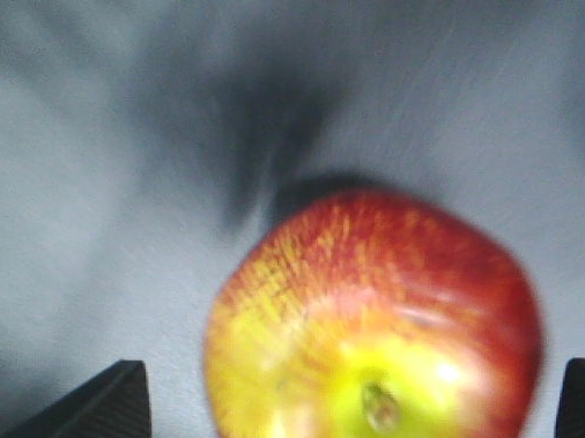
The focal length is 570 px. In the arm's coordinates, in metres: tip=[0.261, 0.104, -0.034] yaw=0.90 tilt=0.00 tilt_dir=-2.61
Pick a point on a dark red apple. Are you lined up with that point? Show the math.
Dark red apple: at (374, 427)
Where the gripper would land: (356, 400)
Error right in the picture ~ 0.003 m
Error up in the picture ~ 0.002 m
Picture right, in the arm's axes = (cos(yaw), sin(yaw)) = (cos(0.90), sin(0.90)) = (0.622, 0.783)
Picture up, in the arm's axes = (-sin(yaw), cos(yaw)) = (-0.783, 0.622)
Move = error right * picture right + error up * picture up = 0.003 * (0.622, 0.783) + 0.002 * (-0.783, 0.622) = (0.000, 0.004) m
Goal = tip + move = (0.261, 0.104) + (0.000, 0.004) = (0.261, 0.108) m
Length of the move = sqrt(0.000**2 + 0.004**2) = 0.004 m
Lined up (within 0.02 m)? 0.004 < 0.02, so yes
